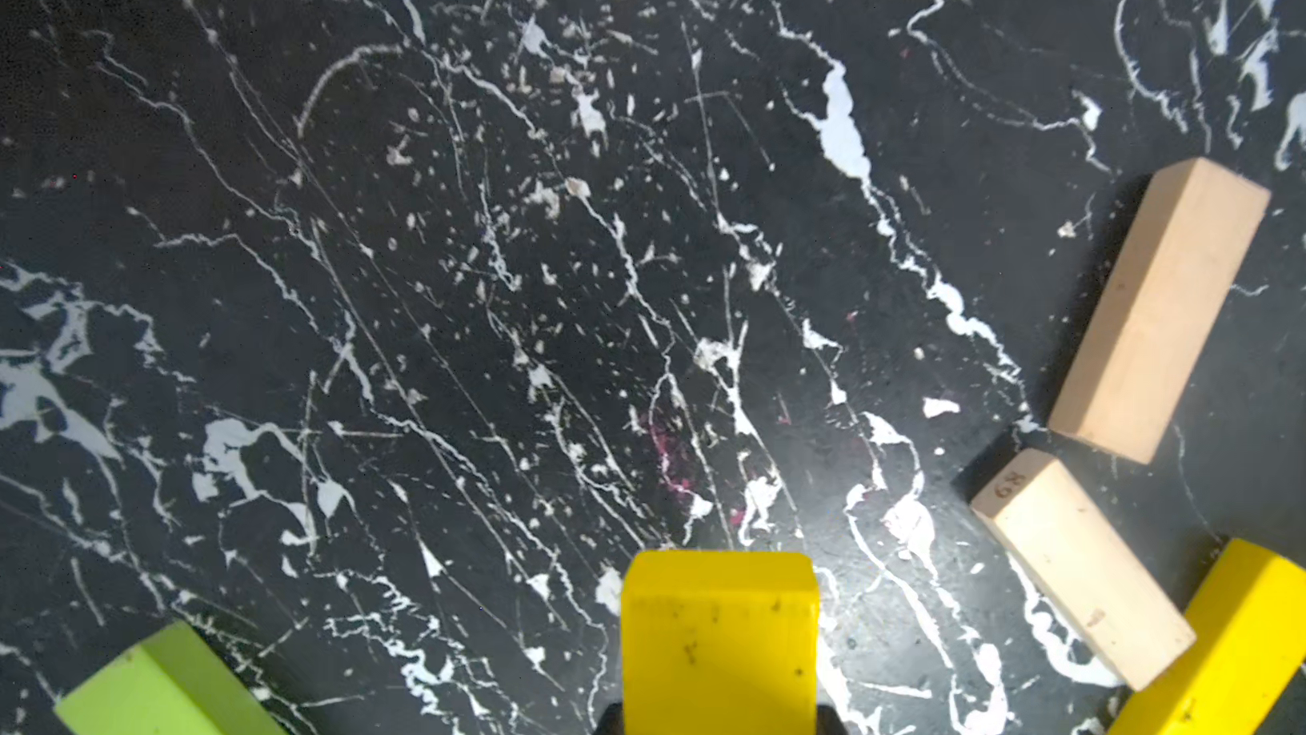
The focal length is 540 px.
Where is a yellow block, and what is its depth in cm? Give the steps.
Position in the image: (1263, 606)
Endpoints: (1172, 665), (1260, 722)
Size in the image = √((1260 − 1172)² + (722 − 665)²) = 105 px
Actual size ≈ 3.2 cm
Depth = focal length × actual size ÷ size in the image = 540 × 3.2 ÷ 105 = 16.5 cm
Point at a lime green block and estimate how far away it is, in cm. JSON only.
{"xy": [165, 712], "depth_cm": 14.6}
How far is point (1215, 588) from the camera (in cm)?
17.2
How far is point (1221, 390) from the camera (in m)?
0.17
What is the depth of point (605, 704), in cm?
16.9
